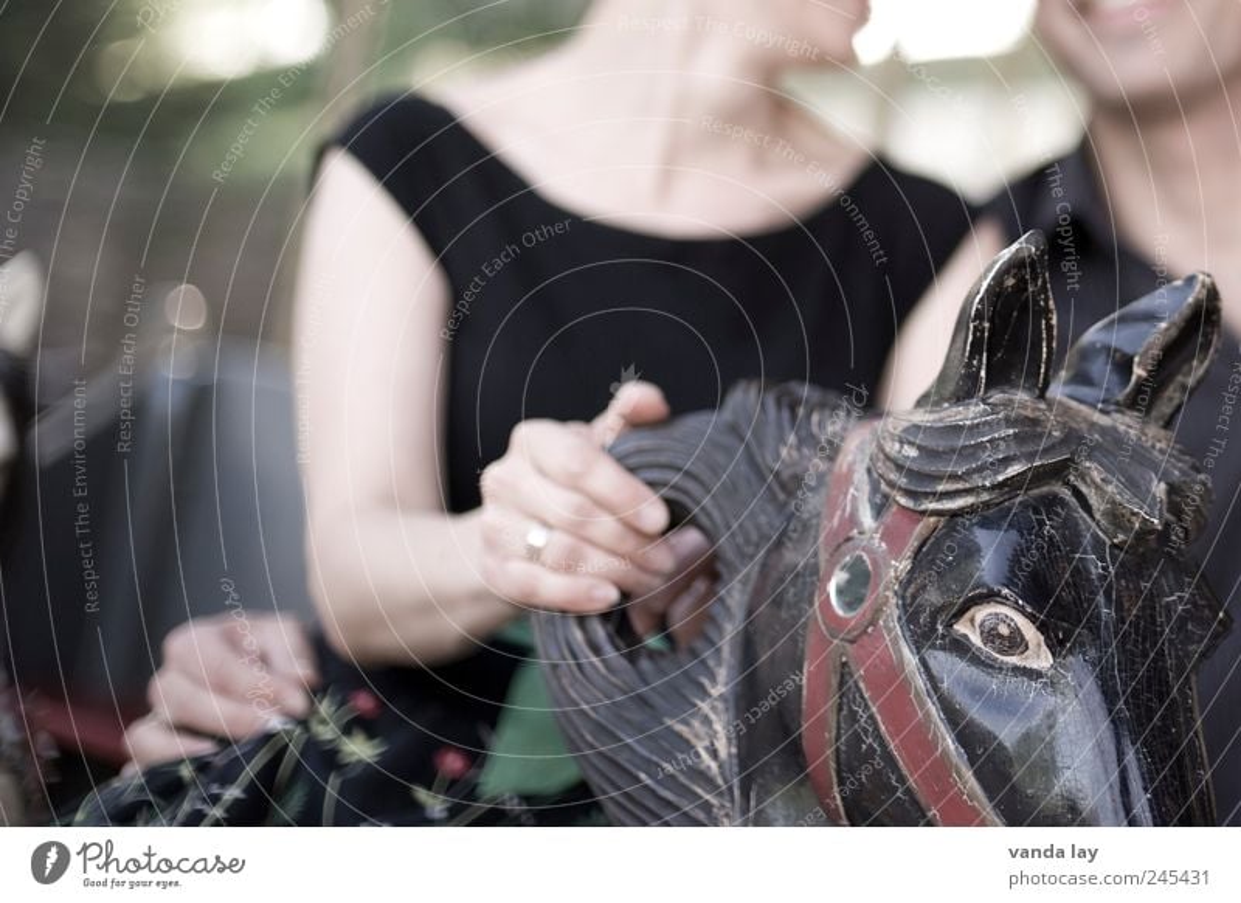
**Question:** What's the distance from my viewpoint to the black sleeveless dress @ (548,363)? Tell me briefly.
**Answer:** Estimated at 124 centimetres.

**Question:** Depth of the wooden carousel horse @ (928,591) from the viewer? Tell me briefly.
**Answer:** Its depth is about 106 centimetres.

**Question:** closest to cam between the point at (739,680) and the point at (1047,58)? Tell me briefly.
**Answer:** The point at (739,680) is closer.

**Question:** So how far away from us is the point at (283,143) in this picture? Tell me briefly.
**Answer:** Around 124 centimetres.

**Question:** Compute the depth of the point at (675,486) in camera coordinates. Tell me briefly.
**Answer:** 117 centimetres.

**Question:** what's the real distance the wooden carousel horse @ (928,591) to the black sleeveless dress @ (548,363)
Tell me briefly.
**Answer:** Looks like 30 centimetres.

